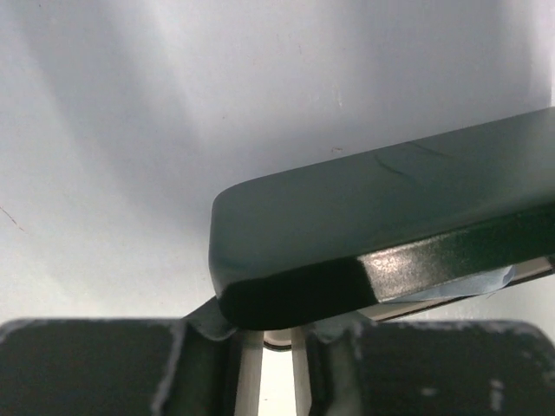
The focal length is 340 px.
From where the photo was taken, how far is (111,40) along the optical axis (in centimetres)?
11.8

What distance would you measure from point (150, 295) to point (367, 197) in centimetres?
10.8

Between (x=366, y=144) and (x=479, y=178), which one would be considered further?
(x=366, y=144)

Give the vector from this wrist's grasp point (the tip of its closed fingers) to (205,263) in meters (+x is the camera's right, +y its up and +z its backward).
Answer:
(-0.031, -0.006, -0.002)

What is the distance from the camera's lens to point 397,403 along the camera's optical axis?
0.030 m

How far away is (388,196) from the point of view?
96mm

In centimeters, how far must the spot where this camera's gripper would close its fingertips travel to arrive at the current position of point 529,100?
13.4

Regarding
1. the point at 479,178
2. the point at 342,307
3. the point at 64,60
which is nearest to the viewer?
the point at 342,307

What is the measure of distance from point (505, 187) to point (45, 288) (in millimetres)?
173

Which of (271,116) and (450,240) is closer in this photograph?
(450,240)

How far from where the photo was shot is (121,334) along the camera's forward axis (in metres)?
0.034

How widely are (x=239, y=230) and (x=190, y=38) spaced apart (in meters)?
0.078

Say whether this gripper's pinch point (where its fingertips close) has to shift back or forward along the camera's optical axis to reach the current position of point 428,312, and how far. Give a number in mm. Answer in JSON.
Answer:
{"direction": "forward", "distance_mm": 32}

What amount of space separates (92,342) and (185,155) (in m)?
0.109

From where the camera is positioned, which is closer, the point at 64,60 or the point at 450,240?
the point at 450,240

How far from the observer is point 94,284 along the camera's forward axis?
0.146 metres

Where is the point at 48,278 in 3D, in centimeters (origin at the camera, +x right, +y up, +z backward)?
(-9.8, -2.9, -14.1)

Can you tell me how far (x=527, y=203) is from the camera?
3.16 inches

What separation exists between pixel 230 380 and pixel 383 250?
0.040 m

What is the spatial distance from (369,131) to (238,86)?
58 millimetres

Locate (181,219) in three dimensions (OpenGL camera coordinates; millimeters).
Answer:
(-42, -4, -143)

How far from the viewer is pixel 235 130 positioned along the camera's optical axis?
135mm

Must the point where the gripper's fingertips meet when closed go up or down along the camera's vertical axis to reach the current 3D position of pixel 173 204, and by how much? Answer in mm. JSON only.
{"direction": "up", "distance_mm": 20}

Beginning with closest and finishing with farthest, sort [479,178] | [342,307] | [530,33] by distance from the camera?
[342,307]
[479,178]
[530,33]

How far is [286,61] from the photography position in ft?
0.426

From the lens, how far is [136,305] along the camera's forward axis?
152 millimetres

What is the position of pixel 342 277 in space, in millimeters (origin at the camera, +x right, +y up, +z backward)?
(13, -14, -73)
